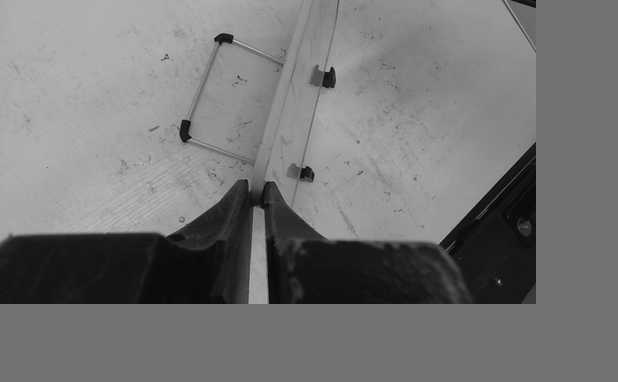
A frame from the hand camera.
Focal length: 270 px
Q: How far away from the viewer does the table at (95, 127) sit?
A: approximately 300 millimetres
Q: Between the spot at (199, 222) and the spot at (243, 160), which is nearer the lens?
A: the spot at (199, 222)
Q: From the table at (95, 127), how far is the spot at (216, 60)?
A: approximately 163 millimetres
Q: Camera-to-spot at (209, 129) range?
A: approximately 336 millimetres
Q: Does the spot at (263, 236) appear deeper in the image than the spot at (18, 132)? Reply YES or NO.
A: NO
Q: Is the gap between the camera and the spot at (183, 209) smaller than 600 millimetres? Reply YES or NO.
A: YES
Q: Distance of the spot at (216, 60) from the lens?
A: approximately 354 millimetres
